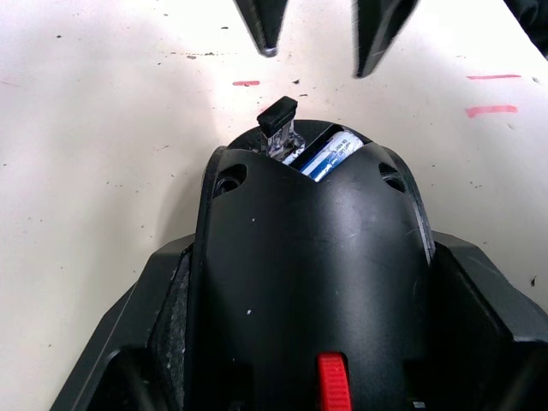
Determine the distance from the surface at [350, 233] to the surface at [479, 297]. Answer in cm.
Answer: approx. 2.9 cm
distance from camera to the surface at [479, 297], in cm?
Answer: approx. 6.4 cm
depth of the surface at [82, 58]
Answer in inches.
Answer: approx. 5.8 in
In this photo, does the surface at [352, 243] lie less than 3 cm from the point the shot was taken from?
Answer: nope
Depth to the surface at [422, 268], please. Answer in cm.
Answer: approx. 7.8 cm
